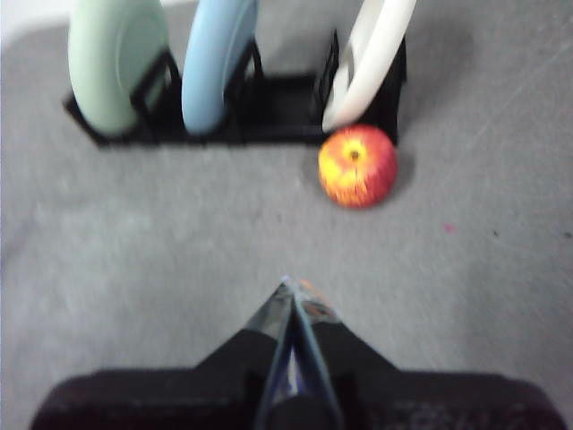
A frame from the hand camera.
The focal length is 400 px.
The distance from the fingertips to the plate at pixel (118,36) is 38 cm.
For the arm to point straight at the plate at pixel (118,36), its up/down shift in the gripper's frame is 9 cm up.
